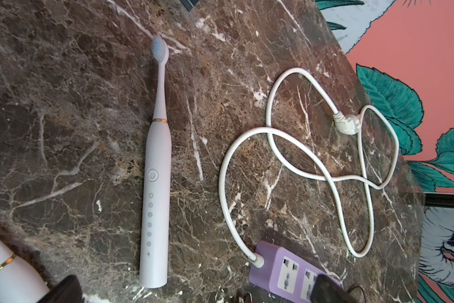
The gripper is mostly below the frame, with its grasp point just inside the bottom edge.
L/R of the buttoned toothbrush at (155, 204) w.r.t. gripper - Left
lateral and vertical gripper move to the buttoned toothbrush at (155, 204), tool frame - 3.4 centimetres to the left, 4.1 centimetres down
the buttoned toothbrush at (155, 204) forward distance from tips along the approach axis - 10.1 centimetres
